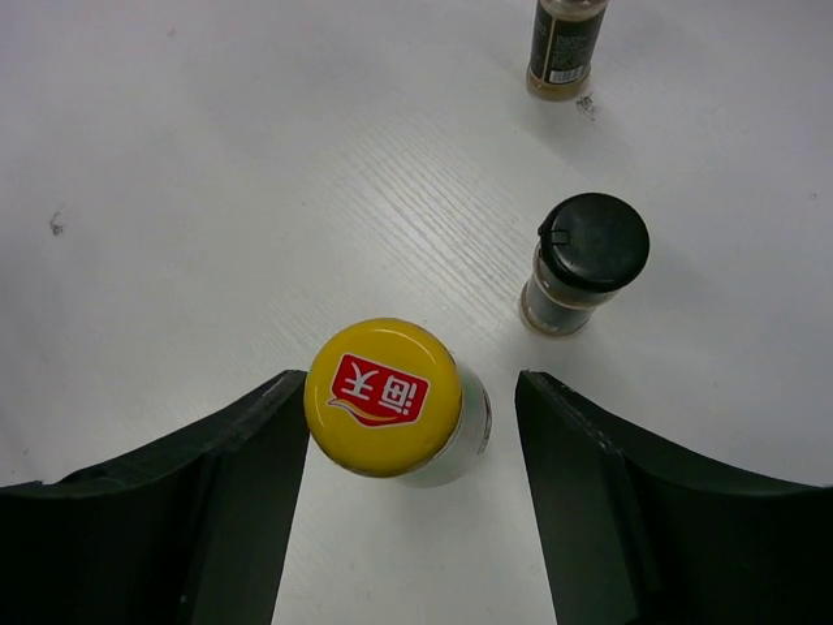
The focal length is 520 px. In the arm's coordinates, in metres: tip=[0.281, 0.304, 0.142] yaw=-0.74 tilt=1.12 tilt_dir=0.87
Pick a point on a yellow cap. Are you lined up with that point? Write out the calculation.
Yellow cap: pixel (383, 393)
Spot straight below the gripper: (412, 382)
Error right in the picture ≈ -0.002 m
Error up in the picture ≈ -0.008 m
Picture right, in the arm's axes = (cos(yaw), sin(yaw)) = (cos(-0.74), sin(-0.74)) = (0.738, -0.674)
Picture up, in the arm's axes = (-sin(yaw), cos(yaw)) = (0.674, 0.738)
Move = error right × picture right + error up × picture up = -0.002 × (0.738, -0.674) + (-0.008) × (0.674, 0.738) = (-0.007, -0.005) m
New position = tip + move = (0.281, 0.304) + (-0.007, -0.005) = (0.274, 0.299) m
Distance to move = √((-0.007)² + (-0.005)²) = 0.009 m
Lined up (within 0.02 m)? 0.009 < 0.02, so yes
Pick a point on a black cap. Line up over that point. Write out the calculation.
Black cap: pixel (594, 235)
Spot straight below the gripper: (412, 382)
Error right in the picture ≈ 0.066 m
Error up in the picture ≈ 0.059 m
Picture right, in the arm's axes = (cos(yaw), sin(yaw)) = (cos(-0.74), sin(-0.74)) = (0.738, -0.674)
Picture up, in the arm's axes = (-sin(yaw), cos(yaw)) = (0.674, 0.738)
Move = error right × picture right + error up × picture up = 0.066 × (0.738, -0.674) + 0.059 × (0.674, 0.738) = (0.088, -0.001) m
New position = tip + move = (0.281, 0.304) + (0.088, -0.001) = (0.369, 0.303) m
Distance to move = √(0.088² + (-0.001)²) = 0.088 m
Already lined up (within 0.02 m)? 0.088 ≥ 0.02, so no
